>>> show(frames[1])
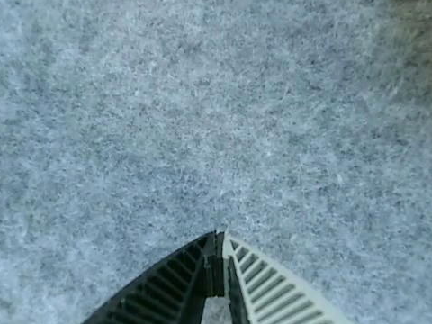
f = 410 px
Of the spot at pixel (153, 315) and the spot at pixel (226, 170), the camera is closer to the spot at pixel (153, 315).
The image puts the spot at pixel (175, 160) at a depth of one hundred thirty-two millimetres.
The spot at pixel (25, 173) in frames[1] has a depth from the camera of one hundred thirty-six millimetres.
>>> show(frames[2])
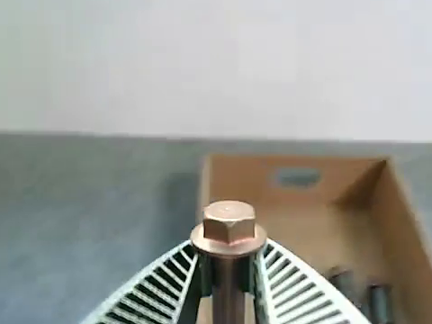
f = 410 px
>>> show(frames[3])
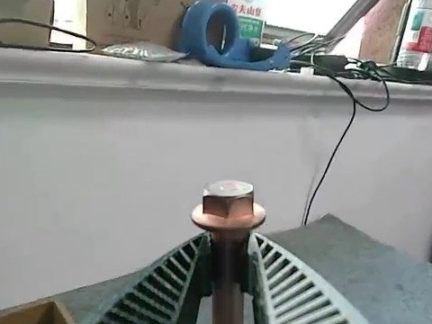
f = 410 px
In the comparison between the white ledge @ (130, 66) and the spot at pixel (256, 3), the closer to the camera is the white ledge @ (130, 66).
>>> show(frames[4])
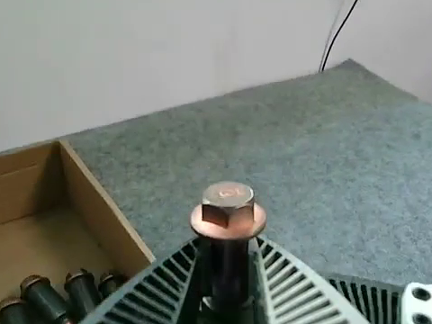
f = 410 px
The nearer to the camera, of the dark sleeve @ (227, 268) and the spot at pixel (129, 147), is the dark sleeve @ (227, 268).
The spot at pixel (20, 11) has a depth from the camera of three hundred seventy-three millimetres.
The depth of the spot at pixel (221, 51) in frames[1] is one hundred thirty-one millimetres.
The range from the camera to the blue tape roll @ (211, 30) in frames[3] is five hundred twenty-four millimetres.
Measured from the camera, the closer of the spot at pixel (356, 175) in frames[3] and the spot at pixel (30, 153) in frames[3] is the spot at pixel (30, 153) in frames[3].
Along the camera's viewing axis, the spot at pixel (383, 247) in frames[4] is three hundred fifty-four millimetres out.
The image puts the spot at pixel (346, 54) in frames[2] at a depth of four hundred thirty-one millimetres.
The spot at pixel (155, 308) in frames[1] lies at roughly ninety-three millimetres from the camera.
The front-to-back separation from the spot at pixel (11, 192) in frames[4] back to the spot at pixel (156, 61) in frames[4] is one hundred forty millimetres.
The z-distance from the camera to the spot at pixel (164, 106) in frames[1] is one hundred thirty-three millimetres.
